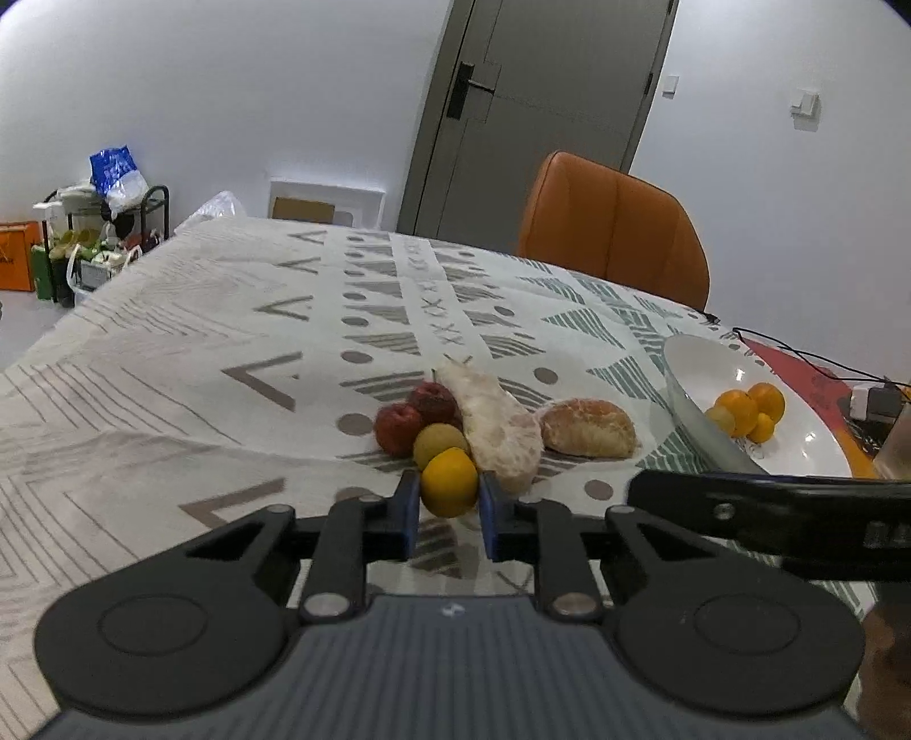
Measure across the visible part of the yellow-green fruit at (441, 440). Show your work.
Real span ≈ 2.4 cm
Endpoints: (412, 452), (461, 433)
Span in the image = sqrt((461 - 412)^2 + (452 - 433)^2) = 53 px
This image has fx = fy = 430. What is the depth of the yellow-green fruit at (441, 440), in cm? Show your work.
Distance = focal length * real span / span in the image = 430 * 2.4 / 53 = 19.5 cm
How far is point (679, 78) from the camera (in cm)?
117.0
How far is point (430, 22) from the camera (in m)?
1.142
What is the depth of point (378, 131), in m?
1.384
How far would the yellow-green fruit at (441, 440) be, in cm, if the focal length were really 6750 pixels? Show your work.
Distance = focal length * real span / span in the image = 6750 * 2.4 / 53 = 305.7 cm
